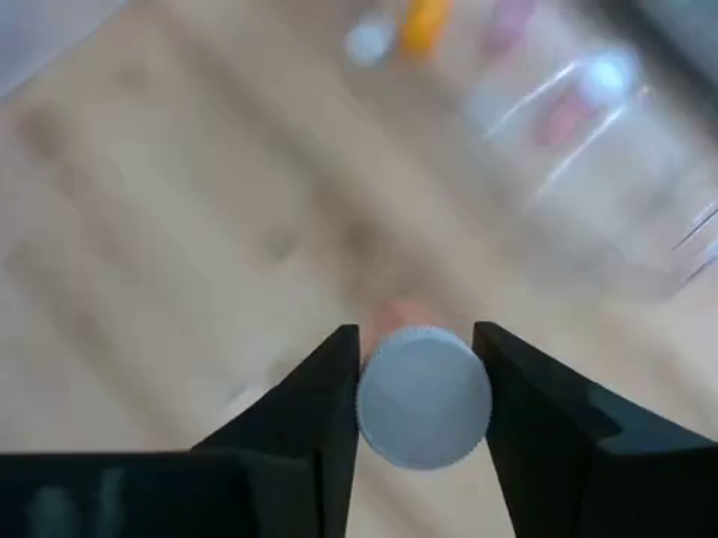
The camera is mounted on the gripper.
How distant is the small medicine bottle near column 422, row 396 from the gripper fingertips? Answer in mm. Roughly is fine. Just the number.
21
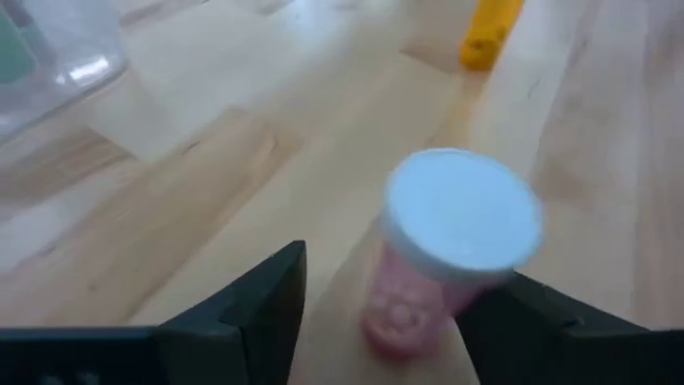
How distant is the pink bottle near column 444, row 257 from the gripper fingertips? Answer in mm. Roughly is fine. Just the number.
53
